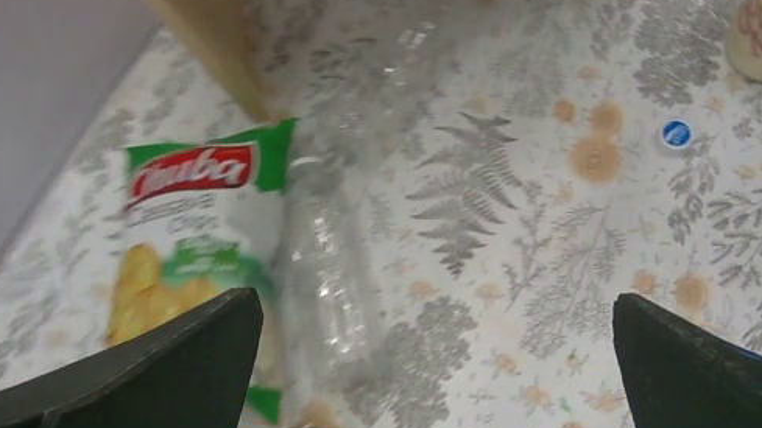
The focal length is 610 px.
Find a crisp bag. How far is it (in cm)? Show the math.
Location: (204, 206)
Edges: (120, 263), (273, 270)
Span in pixels = √((273 - 120)² + (270 - 263)²) = 153 px
Physical span ≈ 11.8 cm
Depth = focal length · physical span / span in pixels = 610 · 11.8 / 153 = 47.0 cm
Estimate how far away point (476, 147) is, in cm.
56.5
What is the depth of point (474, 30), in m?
0.599
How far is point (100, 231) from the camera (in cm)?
58.9
